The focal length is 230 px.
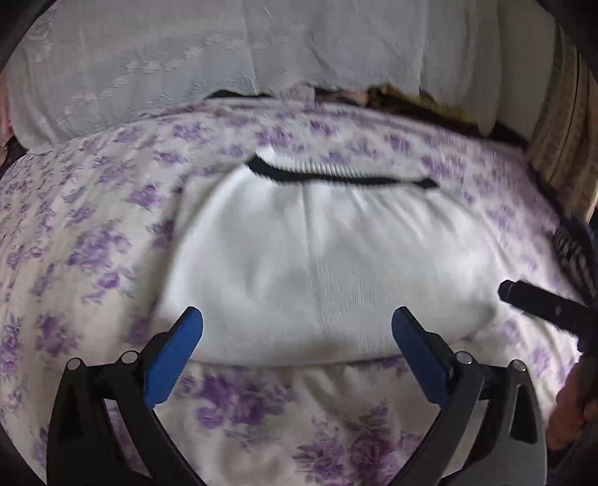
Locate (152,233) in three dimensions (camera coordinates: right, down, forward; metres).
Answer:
(-0.140, -0.011, 0.192)

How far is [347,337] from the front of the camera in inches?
5.29

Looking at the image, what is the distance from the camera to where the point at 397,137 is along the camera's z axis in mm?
387

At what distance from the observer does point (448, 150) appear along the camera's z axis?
0.405 meters

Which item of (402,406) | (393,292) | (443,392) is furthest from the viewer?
(393,292)

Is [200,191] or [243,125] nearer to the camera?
[200,191]

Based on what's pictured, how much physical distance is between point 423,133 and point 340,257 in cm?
43.2

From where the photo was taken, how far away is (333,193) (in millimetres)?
235

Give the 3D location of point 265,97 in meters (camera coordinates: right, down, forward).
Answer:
(-0.081, -0.389, 0.512)

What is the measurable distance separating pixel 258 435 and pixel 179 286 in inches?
4.48

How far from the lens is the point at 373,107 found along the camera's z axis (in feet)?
1.840

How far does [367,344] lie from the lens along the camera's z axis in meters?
0.131

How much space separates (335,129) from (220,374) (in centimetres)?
42.0

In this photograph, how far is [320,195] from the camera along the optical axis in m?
0.230

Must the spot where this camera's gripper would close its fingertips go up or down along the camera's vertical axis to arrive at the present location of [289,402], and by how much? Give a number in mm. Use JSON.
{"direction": "down", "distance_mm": 53}

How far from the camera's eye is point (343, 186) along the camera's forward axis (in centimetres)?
25.0

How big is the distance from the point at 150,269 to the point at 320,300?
0.143 meters

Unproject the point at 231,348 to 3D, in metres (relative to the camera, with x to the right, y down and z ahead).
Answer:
(-0.040, 0.064, 0.126)

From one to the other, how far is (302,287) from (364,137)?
351 mm

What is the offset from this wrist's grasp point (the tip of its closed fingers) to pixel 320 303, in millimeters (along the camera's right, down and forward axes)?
(16, 5, 23)

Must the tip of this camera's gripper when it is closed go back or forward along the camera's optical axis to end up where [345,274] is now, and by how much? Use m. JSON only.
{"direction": "forward", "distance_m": 0.034}

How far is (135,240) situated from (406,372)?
0.797 feet

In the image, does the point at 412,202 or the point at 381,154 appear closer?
the point at 412,202

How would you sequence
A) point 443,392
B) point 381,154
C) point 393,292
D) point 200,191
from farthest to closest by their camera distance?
point 381,154
point 200,191
point 393,292
point 443,392

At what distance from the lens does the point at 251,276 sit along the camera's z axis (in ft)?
0.524

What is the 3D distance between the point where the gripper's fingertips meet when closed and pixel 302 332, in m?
0.022
